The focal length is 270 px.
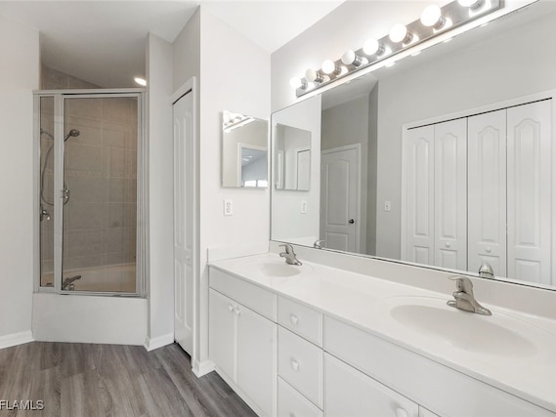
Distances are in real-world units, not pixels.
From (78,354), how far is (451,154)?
110 inches

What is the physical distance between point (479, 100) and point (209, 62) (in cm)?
159

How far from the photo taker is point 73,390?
1695 mm

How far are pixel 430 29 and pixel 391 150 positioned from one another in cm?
57

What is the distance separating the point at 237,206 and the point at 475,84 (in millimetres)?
1532

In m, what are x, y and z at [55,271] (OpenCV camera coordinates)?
(-1.86, 0.53, 2.34)

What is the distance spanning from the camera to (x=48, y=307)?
7.42 ft

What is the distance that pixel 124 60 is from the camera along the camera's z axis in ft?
8.79

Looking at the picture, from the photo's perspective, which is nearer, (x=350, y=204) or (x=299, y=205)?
(x=350, y=204)

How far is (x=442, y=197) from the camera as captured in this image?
3.94 feet

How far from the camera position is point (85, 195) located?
2474mm

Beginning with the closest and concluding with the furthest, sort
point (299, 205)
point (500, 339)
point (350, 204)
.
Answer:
point (500, 339)
point (350, 204)
point (299, 205)

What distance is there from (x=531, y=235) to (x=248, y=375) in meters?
1.45

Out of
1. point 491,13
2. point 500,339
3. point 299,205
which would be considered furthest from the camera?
point 299,205

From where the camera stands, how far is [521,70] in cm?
97

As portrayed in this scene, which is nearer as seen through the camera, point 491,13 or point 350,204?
point 491,13

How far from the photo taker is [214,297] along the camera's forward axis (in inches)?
70.0

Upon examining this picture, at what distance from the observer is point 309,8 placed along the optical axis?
5.66 ft

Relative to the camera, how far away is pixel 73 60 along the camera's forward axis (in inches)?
106

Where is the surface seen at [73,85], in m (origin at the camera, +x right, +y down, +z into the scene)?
(-2.20, -1.33, 3.01)

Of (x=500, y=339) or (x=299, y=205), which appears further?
(x=299, y=205)

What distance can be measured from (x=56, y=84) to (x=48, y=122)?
0.85m

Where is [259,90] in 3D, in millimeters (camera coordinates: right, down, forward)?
(-141, -930, 2126)
